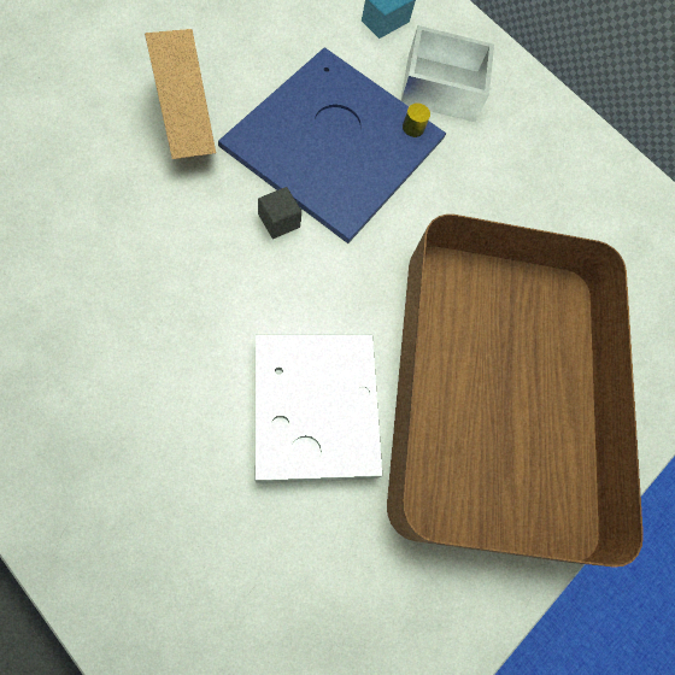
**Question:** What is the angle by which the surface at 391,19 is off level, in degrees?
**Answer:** Approx. 89°.

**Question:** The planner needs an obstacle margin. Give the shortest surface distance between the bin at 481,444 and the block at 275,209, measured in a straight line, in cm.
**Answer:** Approx. 12.4 centimetres.

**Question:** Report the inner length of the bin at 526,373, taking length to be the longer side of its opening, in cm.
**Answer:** Approx. 30.6 centimetres.

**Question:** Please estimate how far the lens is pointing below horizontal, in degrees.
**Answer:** Approx. 69°.

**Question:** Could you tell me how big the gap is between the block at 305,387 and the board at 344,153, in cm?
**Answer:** Approx. 11.2 centimetres.

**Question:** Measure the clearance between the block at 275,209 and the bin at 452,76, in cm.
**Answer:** Approx. 20.2 centimetres.

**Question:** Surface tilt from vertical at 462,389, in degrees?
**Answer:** Approx. 90°.

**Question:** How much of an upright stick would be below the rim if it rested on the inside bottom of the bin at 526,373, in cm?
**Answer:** Approx. 6.3 centimetres.

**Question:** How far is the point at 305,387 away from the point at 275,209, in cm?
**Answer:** Approx. 18.6 centimetres.

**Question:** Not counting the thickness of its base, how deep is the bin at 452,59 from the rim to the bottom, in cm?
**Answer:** Approx. 3.9 centimetres.

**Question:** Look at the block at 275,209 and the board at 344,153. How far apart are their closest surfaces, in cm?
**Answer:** Approx. 0.7 centimetres.

